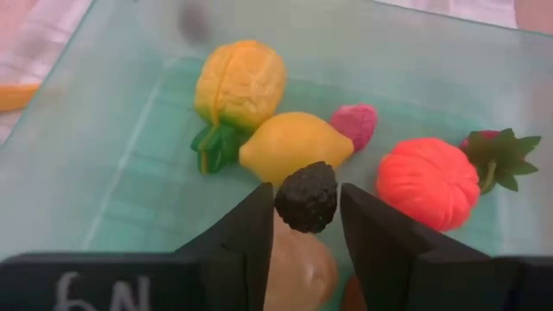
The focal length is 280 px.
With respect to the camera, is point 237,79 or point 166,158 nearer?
point 237,79

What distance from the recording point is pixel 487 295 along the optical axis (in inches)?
1.46

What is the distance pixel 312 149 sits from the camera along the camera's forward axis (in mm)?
143

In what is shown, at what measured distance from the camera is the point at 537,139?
0.472ft

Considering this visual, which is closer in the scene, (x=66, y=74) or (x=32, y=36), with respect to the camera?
(x=66, y=74)

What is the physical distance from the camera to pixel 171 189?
0.17 metres

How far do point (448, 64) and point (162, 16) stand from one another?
17.2 centimetres

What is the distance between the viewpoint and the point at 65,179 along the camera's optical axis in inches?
5.87

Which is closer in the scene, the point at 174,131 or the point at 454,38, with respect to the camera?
the point at 454,38

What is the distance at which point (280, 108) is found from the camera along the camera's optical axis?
0.19m

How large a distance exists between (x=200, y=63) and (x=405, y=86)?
0.470ft

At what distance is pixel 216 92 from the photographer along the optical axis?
151 millimetres

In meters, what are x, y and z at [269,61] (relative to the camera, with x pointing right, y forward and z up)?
(-0.004, 0.153, 0.050)

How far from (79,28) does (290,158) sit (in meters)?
0.12

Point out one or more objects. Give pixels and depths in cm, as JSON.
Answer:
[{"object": "small dark bumpy fruit", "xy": [306, 197], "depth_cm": 10.3}, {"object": "green stem", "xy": [490, 176], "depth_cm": 15.2}, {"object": "yellow lemon", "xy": [295, 147], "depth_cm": 14.5}]

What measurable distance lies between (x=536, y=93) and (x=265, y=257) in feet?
0.59

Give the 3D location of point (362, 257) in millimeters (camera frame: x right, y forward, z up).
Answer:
(26, 82, -30)

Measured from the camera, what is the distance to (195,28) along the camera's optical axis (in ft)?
0.58
